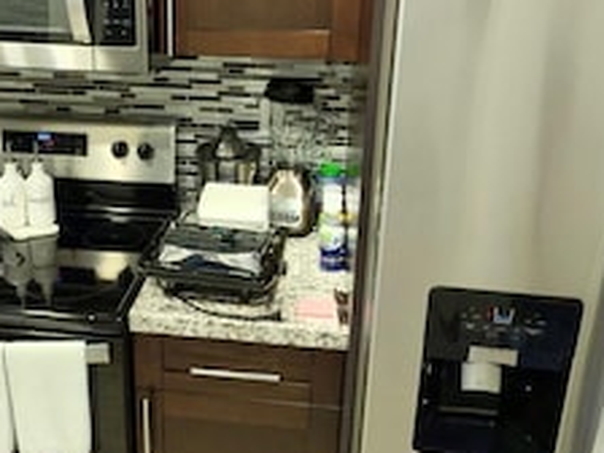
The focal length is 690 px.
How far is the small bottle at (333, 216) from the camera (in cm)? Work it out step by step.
Opposite edges: (330, 160), (334, 272)
Real size ≈ 27.2 cm
Apparent size = √((334 - 330)² + (272 - 160)²) = 112 px
Distance from the camera = focal length · real size / apparent size = 690 · 27.2 / 112 = 167.6 cm
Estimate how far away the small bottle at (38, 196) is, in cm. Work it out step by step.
Opposite edges: (36, 160), (44, 233)
Real size ≈ 19.0 cm
Apparent size = √((44 - 36)² + (233 - 160)²) = 73 px
Distance from the camera = focal length · real size / apparent size = 690 · 19.0 / 73 = 179.6 cm
